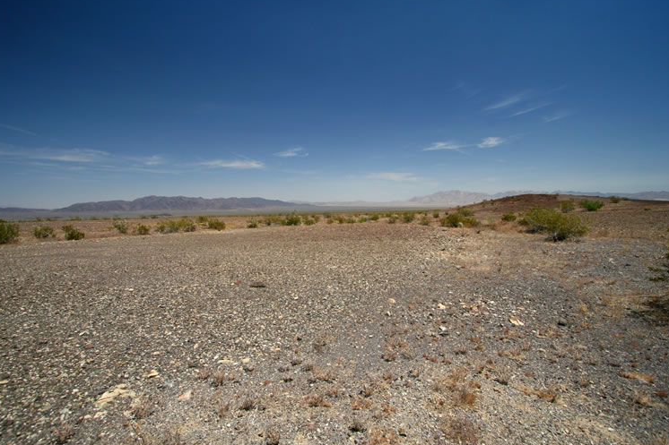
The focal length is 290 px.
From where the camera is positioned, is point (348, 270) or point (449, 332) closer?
point (449, 332)

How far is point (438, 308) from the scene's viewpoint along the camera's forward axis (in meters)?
7.48

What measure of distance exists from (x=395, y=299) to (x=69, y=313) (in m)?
8.25

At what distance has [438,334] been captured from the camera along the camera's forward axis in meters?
6.14

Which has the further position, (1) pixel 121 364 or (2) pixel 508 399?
(1) pixel 121 364

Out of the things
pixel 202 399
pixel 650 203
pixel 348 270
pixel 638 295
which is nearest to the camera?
pixel 202 399

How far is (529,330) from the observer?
614 centimetres

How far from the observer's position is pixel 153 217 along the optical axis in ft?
222

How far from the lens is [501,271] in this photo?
1042cm

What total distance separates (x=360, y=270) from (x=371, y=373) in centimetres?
643

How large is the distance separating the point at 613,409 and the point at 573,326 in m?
2.90

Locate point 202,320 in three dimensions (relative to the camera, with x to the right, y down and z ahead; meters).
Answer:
(-3.13, 2.34, 6.94)

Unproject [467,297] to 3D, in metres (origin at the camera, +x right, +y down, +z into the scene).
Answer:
(3.76, 2.15, 8.09)

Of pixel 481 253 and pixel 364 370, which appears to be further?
pixel 481 253

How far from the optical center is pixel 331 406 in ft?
13.3

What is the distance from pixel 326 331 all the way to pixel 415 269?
235 inches

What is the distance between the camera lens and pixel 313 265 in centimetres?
1221

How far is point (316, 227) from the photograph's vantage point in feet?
89.4

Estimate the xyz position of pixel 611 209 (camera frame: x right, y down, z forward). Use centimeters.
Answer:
(3099, -140, 3172)

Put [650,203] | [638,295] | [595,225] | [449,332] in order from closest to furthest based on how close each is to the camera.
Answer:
[449,332] < [638,295] < [595,225] < [650,203]

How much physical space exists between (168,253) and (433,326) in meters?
13.9

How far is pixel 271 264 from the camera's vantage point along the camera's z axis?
12.5m

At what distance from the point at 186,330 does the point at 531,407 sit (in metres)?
6.41
